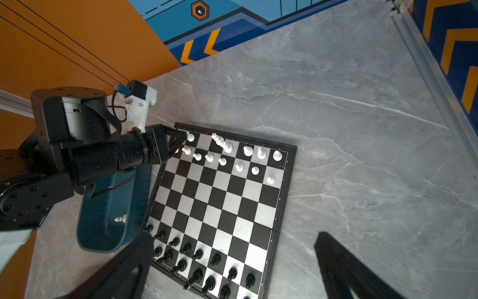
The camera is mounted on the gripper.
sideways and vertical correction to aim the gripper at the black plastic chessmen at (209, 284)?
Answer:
42 mm left / 280 mm down
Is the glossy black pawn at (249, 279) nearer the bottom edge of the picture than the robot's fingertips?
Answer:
Yes
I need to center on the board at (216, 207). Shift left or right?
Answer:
Left
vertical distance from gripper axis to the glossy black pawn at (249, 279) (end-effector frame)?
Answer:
251 mm down
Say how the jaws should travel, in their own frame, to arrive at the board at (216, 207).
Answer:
33 mm left / 188 mm down / 205 mm forward
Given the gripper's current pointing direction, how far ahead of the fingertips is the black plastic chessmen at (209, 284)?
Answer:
Around 112 mm
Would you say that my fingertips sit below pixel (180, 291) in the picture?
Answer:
No
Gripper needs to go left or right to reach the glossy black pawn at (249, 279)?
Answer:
Right
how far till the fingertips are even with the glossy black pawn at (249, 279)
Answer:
Around 105 mm
